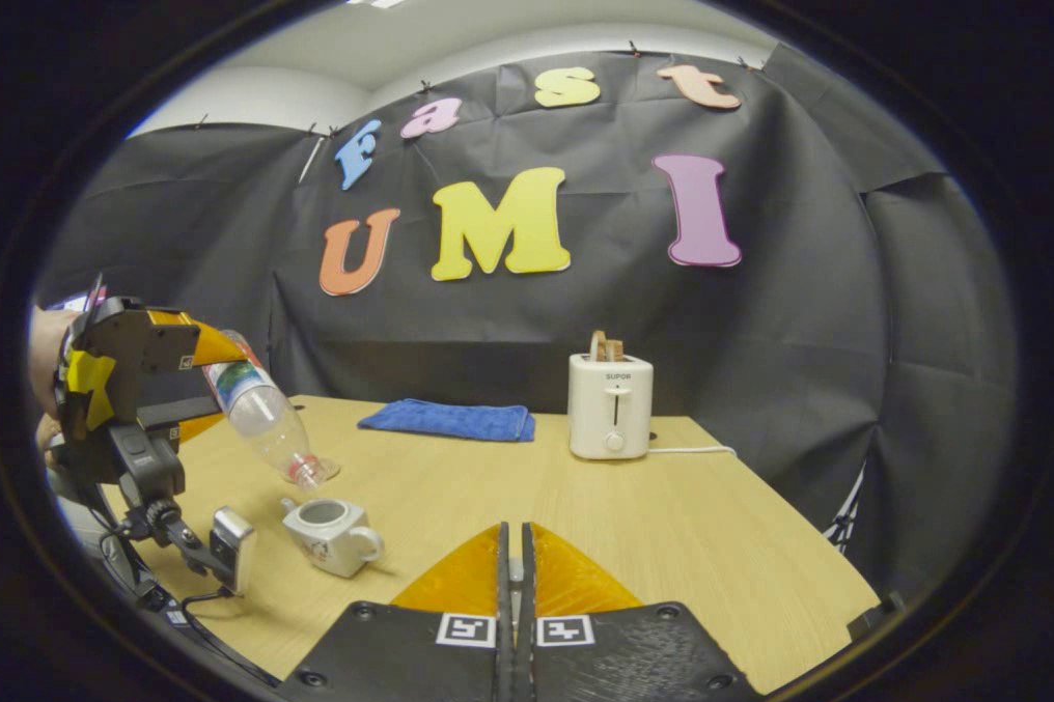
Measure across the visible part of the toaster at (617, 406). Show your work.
Physical size ≈ 12.6 cm
Endpoints: (567, 405), (650, 407)
Size in pixels = √((650 − 567)² + (407 − 405)²) = 83 px
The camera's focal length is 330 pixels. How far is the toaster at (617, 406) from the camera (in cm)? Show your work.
Depth = focal length × physical size ÷ size in pixels = 330 × 12.6 ÷ 83 = 50.1 cm
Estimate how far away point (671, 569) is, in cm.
21.6
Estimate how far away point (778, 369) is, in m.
0.53
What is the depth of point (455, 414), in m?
0.69
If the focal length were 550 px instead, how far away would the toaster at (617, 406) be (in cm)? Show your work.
Depth = focal length × physical size ÷ size in pixels = 550 × 12.6 ÷ 83 = 83.5 cm
